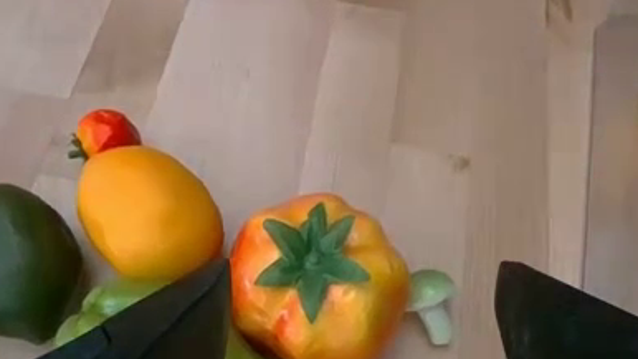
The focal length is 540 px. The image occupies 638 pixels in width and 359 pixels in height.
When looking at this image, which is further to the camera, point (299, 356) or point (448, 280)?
point (448, 280)

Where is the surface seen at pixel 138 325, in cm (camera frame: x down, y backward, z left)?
(2.0, -7.4, 2.5)

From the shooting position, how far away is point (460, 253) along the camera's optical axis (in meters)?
0.29

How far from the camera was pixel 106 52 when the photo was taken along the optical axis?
1.076 feet

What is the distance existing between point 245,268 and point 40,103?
179mm

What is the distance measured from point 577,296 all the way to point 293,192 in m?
0.22

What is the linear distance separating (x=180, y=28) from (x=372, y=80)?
0.12 meters

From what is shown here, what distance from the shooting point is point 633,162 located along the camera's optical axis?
322 mm

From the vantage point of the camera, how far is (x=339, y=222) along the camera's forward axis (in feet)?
0.73

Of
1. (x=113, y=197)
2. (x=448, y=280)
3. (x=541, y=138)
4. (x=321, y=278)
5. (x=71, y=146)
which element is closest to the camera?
(x=321, y=278)

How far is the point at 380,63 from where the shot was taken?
0.34m

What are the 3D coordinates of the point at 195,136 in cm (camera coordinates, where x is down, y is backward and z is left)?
(-2.4, -30.8, 7.1)

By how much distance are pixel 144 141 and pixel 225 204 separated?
2.40 inches

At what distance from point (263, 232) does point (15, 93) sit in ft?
0.62

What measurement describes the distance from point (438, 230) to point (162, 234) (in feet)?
0.49

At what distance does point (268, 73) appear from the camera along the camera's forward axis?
330mm

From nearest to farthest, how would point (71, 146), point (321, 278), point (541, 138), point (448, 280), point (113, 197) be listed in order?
point (321, 278)
point (113, 197)
point (448, 280)
point (71, 146)
point (541, 138)

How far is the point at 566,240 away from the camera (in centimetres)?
29.7

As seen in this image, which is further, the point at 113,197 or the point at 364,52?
the point at 364,52

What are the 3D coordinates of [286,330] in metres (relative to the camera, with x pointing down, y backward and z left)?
(0.060, -0.211, 0.013)

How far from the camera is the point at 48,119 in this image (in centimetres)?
30.5

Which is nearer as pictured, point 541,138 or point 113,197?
point 113,197

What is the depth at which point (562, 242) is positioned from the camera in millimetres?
296
